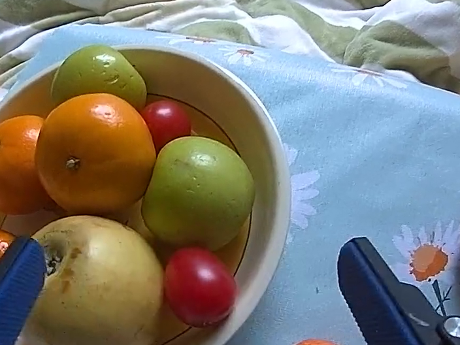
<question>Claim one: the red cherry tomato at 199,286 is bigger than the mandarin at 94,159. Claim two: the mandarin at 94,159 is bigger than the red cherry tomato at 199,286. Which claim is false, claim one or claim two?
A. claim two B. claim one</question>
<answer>B</answer>
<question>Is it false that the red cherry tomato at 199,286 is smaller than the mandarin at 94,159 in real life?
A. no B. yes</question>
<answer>A</answer>
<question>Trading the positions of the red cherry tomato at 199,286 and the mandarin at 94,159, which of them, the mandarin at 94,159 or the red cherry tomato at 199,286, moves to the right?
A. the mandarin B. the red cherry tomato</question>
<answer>A</answer>
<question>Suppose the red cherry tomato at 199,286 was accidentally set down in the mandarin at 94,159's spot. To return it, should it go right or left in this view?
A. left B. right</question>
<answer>B</answer>
